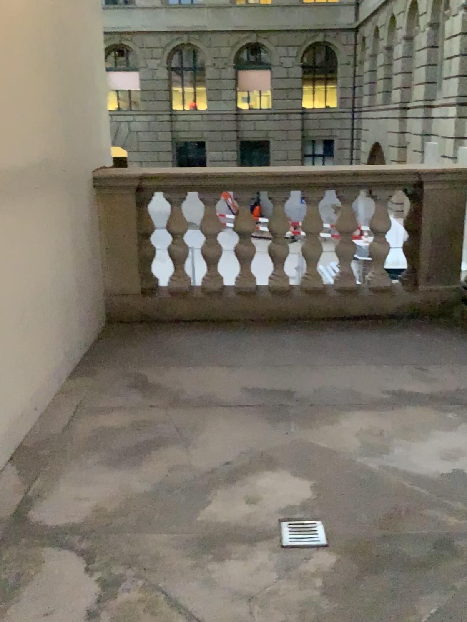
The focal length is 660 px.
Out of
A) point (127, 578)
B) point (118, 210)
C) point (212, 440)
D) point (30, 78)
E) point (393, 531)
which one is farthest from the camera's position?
point (118, 210)

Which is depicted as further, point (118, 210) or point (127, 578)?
point (118, 210)

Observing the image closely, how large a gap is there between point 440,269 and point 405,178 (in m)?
0.64

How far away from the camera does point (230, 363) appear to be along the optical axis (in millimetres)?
3625

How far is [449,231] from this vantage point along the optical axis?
13.9ft

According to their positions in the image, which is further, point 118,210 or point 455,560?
point 118,210

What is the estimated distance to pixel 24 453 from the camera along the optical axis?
2.69 meters

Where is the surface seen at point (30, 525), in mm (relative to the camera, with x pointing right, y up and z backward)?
(-667, -706, -2239)

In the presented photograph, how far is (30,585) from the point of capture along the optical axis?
6.46 feet

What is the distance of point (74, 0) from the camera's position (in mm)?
3760

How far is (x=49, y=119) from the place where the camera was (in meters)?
3.32

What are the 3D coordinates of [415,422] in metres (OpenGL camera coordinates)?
(0.80, -0.49, -2.92)

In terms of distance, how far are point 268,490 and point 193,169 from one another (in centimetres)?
239

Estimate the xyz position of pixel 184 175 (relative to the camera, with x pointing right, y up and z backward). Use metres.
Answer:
(-0.31, 0.86, -4.19)

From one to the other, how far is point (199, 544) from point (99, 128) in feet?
9.47

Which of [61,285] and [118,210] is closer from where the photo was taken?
[61,285]

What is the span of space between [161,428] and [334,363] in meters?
1.13

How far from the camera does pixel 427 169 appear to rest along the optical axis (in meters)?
4.13

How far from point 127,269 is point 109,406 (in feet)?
4.90

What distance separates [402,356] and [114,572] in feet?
7.15

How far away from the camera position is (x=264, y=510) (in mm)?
2305

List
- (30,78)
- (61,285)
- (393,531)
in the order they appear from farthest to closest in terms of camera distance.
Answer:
(61,285) → (30,78) → (393,531)

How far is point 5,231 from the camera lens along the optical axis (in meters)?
2.73
